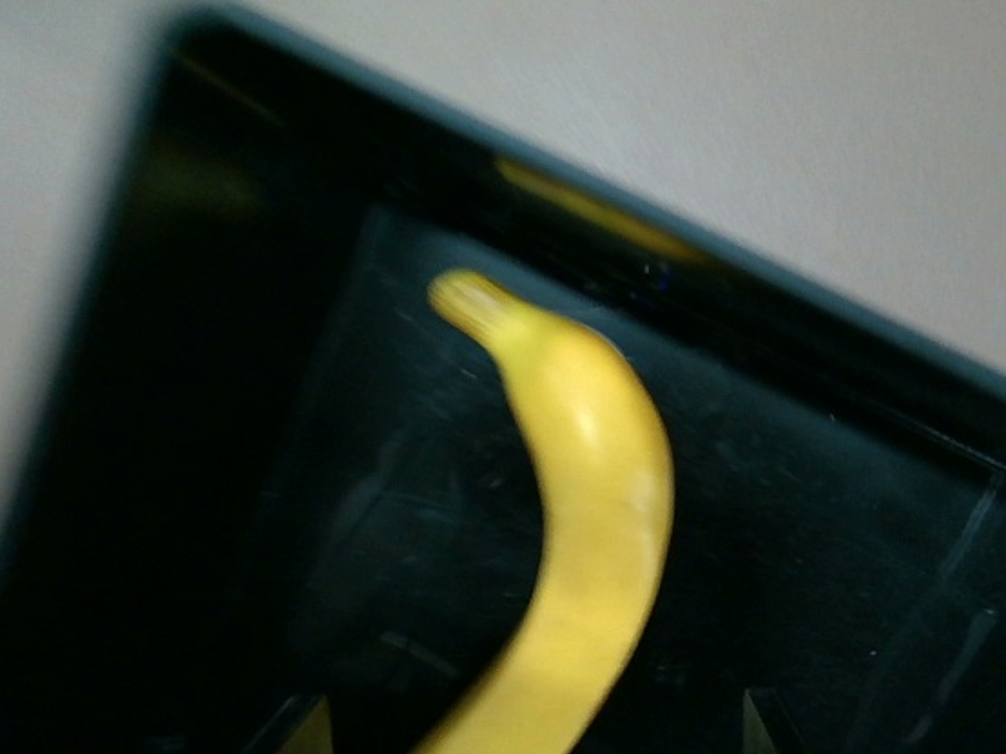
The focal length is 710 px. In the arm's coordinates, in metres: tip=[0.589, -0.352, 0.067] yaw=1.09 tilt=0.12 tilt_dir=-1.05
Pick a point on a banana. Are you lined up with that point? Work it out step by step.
Banana: at (570, 544)
Where the gripper would land: (558, 631)
Offset right in the image ≈ 0.004 m
Offset up in the image ≈ 0.026 m
Image right, in the arm's axes = (cos(yaw), sin(yaw)) = (cos(1.09), sin(1.09)) = (0.462, 0.887)
Image up, in the arm's axes = (-sin(yaw), cos(yaw)) = (-0.887, 0.462)
Move = offset right × image right + offset up × image up = 0.004 × (0.462, 0.887) + 0.026 × (-0.887, 0.462) = (-0.021, 0.016) m
Goal = tip + move = (0.589, -0.352) + (-0.021, 0.016) = (0.568, -0.336) m
Distance to move = √((-0.021)² + 0.016²) = 0.026 m
Lined up (within 0.02 m)? 0.026 ≥ 0.02, so no
